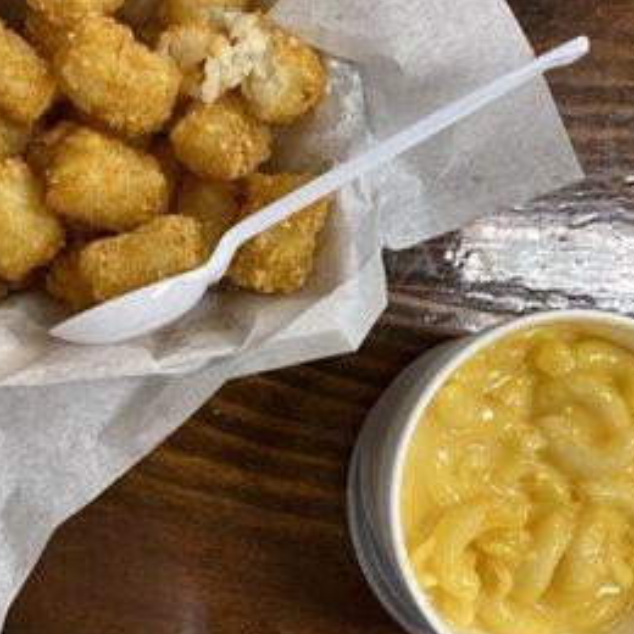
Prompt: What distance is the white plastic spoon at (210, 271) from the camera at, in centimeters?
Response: 50.4 centimeters

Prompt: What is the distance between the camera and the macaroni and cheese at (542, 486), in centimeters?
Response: 52.1 centimeters

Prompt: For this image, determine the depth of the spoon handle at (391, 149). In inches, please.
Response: 19.6 inches

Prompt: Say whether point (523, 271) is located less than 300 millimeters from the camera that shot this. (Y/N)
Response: N

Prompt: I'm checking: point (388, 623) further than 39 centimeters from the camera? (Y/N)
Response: Y

